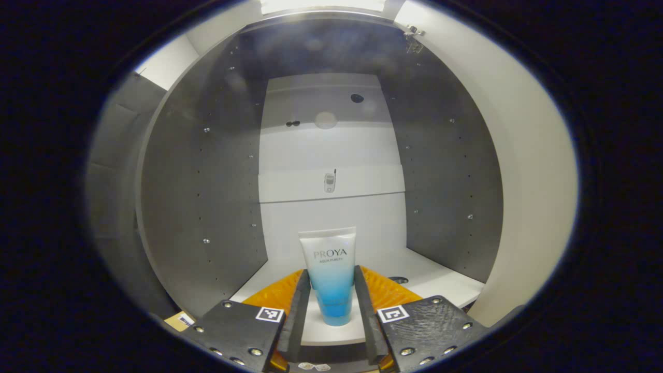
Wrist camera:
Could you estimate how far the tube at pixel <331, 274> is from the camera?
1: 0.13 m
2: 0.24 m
1: 0.13 m

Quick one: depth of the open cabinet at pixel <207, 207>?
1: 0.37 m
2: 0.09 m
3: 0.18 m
3: 0.18 m

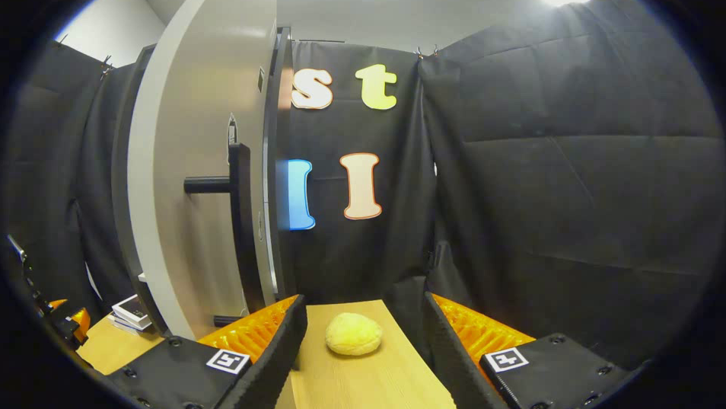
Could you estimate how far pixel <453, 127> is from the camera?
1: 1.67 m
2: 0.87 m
2: 0.87 m

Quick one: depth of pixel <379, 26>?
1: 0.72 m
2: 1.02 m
2: 1.02 m

